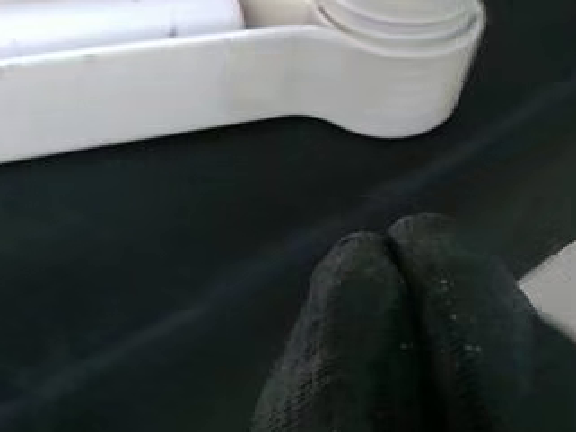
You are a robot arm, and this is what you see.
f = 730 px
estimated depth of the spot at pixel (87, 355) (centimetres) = 21.9
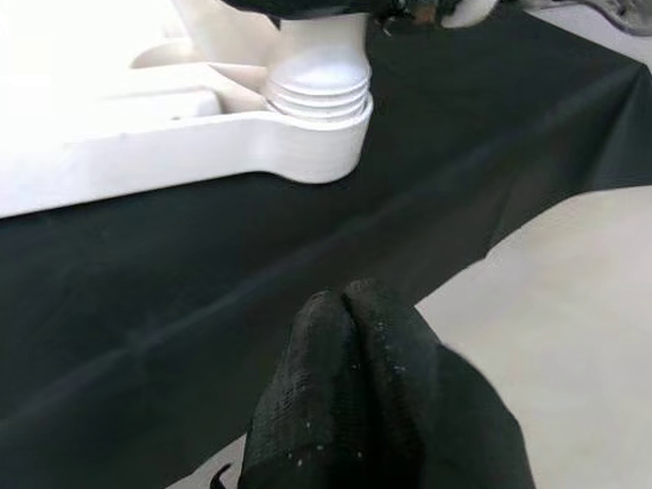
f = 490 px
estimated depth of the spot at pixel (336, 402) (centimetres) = 6.3
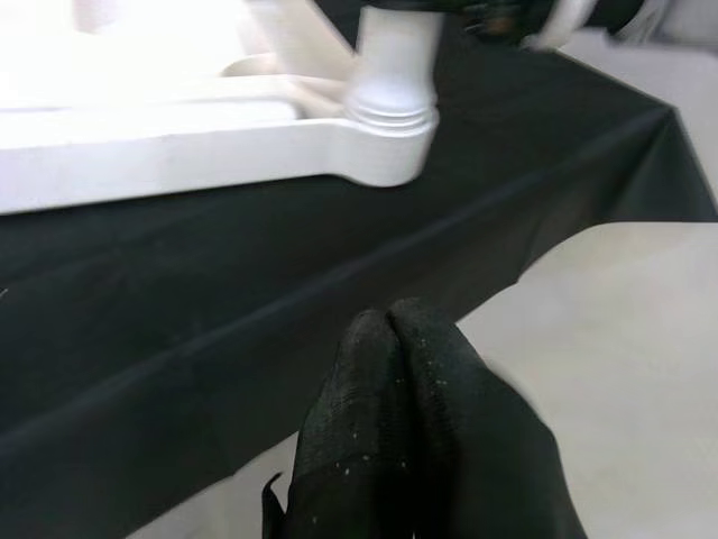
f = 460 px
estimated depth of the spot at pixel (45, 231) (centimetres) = 24.7
